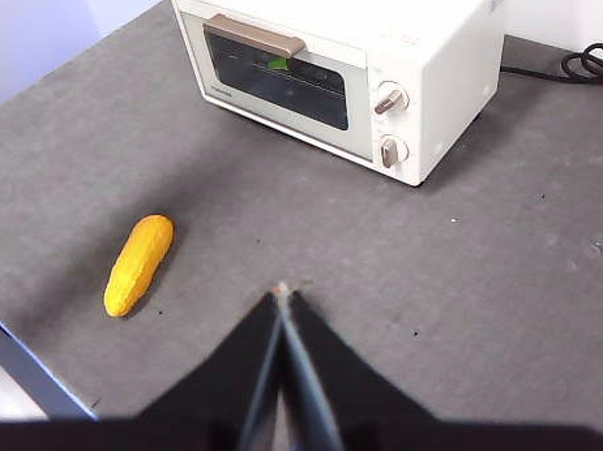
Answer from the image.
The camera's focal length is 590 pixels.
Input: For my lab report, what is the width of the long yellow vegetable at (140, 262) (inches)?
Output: The long yellow vegetable at (140, 262): about 1.9 inches.
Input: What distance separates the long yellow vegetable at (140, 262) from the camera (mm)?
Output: Estimated at 663 millimetres.
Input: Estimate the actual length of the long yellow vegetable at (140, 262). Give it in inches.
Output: I'd say 5.2 inches.
